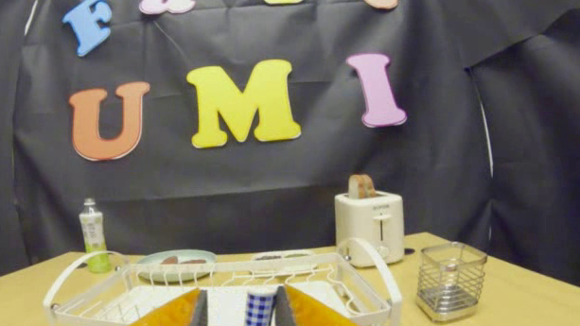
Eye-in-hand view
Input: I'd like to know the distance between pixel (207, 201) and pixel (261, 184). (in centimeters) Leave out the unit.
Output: 17.8
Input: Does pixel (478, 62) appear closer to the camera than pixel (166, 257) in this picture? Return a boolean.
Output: False
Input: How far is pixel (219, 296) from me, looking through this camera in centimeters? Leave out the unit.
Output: 46.3
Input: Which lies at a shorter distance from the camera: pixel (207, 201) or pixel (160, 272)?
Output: pixel (160, 272)
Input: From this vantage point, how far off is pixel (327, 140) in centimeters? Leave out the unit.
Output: 97.3
